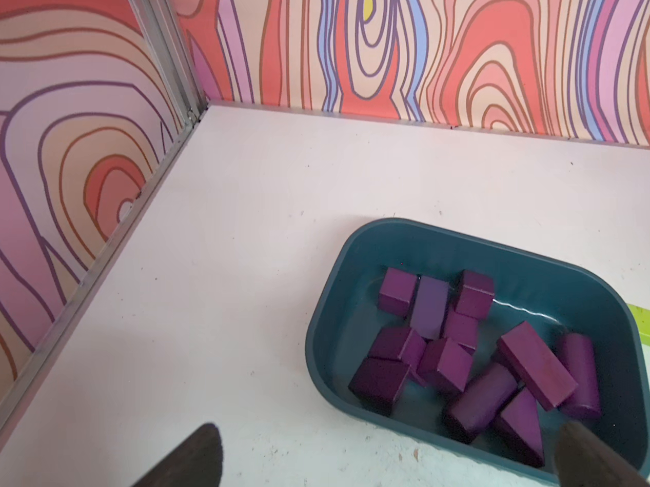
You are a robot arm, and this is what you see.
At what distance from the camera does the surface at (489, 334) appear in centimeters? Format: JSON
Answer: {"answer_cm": 30.2}
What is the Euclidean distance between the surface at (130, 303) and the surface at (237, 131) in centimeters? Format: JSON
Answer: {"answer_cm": 25.4}
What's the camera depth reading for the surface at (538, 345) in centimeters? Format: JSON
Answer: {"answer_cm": 24.8}
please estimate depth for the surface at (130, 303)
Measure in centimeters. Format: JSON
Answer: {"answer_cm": 35.7}
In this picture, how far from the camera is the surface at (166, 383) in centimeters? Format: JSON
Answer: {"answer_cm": 30.9}
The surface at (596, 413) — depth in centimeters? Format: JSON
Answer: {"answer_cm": 23.2}
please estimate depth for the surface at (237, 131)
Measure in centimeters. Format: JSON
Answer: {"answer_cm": 50.7}
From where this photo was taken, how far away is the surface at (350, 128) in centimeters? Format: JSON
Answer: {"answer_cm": 50.3}
